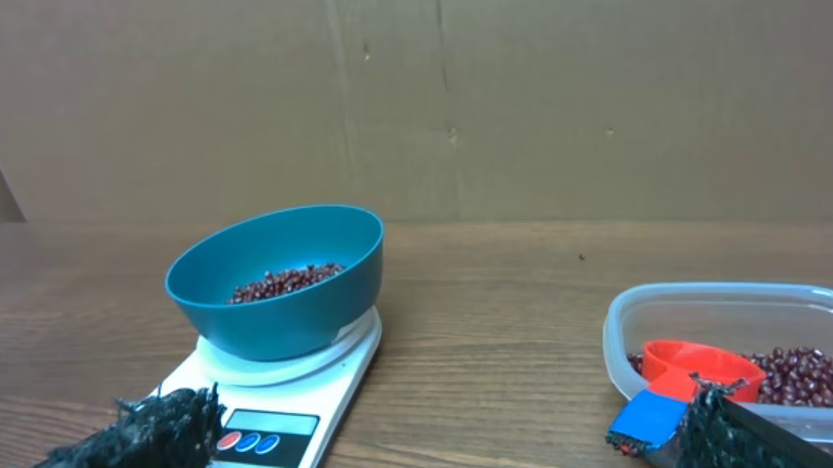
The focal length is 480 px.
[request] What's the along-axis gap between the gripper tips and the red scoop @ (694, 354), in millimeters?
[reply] 171 mm
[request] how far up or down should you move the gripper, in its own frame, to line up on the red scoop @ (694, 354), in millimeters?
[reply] 118 mm down
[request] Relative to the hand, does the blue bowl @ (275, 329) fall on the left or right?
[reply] left
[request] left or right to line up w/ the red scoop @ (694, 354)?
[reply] right
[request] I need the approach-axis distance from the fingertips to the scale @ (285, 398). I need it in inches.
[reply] 7.4 in
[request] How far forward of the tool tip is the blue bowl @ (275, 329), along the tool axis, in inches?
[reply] 7.7 in
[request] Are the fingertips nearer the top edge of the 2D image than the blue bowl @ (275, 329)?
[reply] no
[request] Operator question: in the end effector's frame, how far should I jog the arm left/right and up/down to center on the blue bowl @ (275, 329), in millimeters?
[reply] 122 mm to the left, then 119 mm down
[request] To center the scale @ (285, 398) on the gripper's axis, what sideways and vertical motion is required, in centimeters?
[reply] 12.1 cm to the left, then 17.3 cm down
